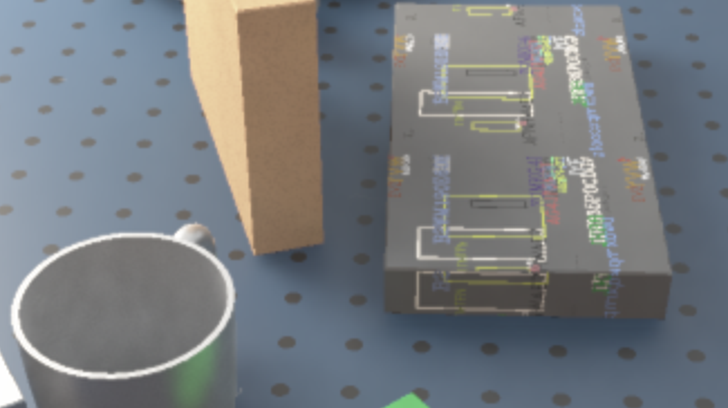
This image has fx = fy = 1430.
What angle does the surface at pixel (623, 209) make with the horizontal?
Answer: 0°.
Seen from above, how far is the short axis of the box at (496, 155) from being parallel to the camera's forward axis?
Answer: 88°.
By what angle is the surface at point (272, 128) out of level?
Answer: 90°.
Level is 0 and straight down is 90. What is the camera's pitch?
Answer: 37°.
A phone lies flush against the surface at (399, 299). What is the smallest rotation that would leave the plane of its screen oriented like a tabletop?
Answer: 90°.
